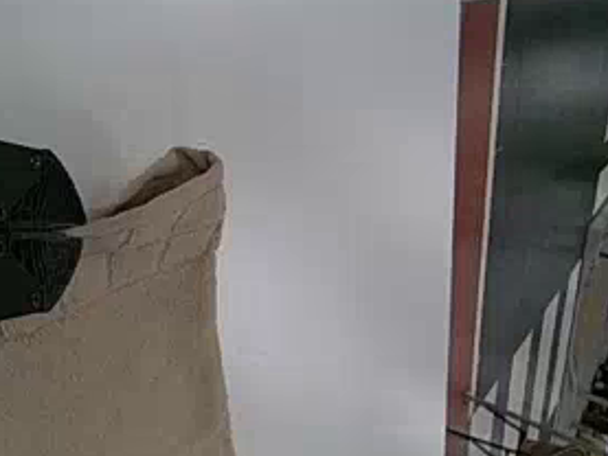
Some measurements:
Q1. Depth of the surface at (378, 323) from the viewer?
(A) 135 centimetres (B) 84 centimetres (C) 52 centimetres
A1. (C) 52 centimetres

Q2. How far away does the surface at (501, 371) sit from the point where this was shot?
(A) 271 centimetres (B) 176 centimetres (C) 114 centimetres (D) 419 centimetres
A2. (D) 419 centimetres

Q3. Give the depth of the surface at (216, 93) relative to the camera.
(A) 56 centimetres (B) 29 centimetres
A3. (B) 29 centimetres

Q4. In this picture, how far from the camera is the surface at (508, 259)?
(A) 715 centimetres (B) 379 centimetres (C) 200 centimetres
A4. (B) 379 centimetres

